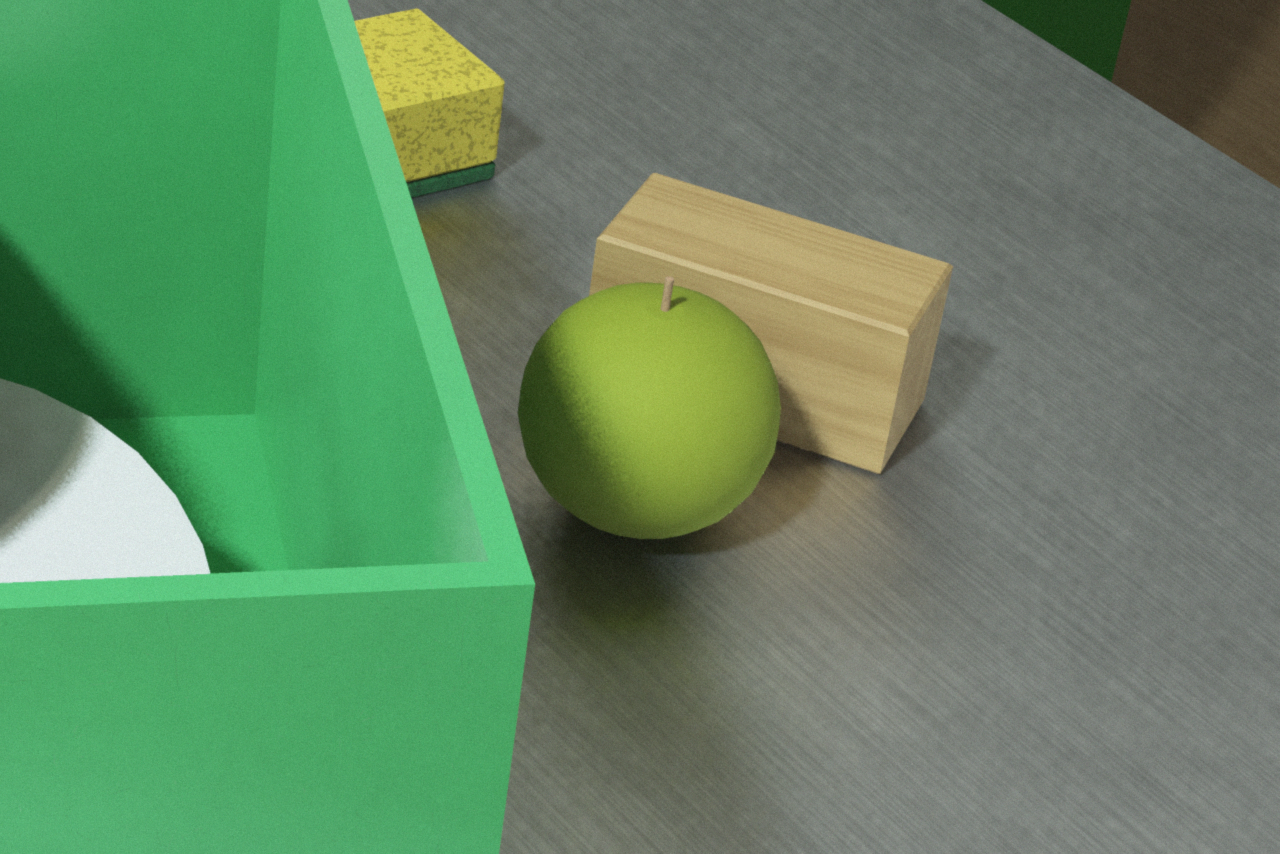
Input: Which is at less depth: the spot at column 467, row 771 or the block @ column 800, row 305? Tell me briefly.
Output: Pretty sure it's the spot at column 467, row 771.
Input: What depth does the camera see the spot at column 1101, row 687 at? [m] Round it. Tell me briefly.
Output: About 0.83 m from the camera.
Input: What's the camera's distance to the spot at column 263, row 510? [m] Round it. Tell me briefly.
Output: 0.84 m or so.
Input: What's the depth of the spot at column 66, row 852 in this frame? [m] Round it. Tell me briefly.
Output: It's about 0.57 m away.
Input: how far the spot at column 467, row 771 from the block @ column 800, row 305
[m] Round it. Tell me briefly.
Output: ~0.32 m
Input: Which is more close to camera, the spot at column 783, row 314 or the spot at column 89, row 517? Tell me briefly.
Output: The spot at column 89, row 517.
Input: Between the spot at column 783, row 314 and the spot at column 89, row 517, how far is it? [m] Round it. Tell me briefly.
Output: Straight line: 0.24 m.
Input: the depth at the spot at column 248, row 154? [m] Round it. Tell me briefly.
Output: Approximately 0.83 m.
